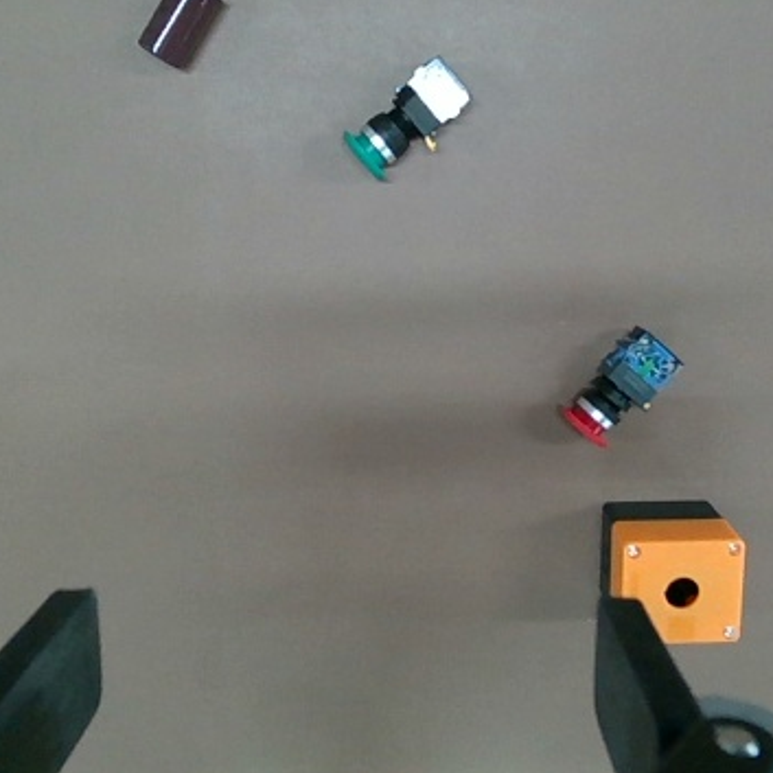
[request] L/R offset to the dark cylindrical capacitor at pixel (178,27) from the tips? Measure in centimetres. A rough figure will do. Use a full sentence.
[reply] With respect to the gripper tips, the lateral displacement of the dark cylindrical capacitor at pixel (178,27) is 13 centimetres left.
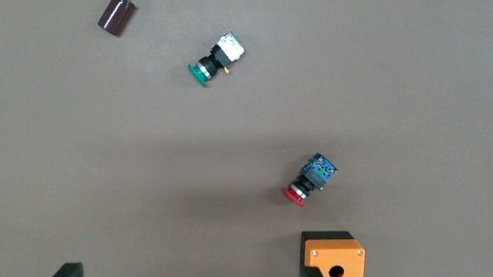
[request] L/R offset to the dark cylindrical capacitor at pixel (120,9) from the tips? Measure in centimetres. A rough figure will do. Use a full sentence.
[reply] With respect to the gripper tips, the lateral displacement of the dark cylindrical capacitor at pixel (120,9) is 12 centimetres left.
